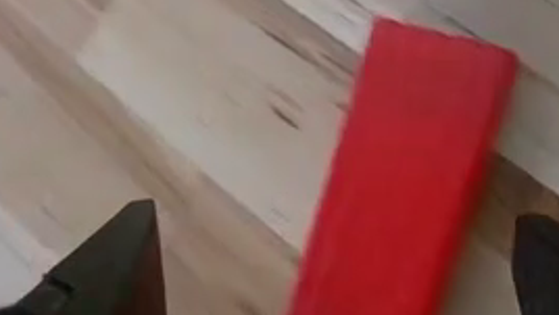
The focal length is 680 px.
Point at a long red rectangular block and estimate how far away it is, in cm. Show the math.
Position in the image: (436, 78)
Edges: (314, 229), (447, 271)
Apparent size = sqrt((447 - 314)^2 + (271 - 229)^2) = 139 px
True size ≈ 2.7 cm
Distance from the camera = focal length * true size / apparent size = 680 * 2.7 / 139 = 13.2 cm
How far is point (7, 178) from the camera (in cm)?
17.9
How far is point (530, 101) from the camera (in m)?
0.137
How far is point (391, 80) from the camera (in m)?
0.131
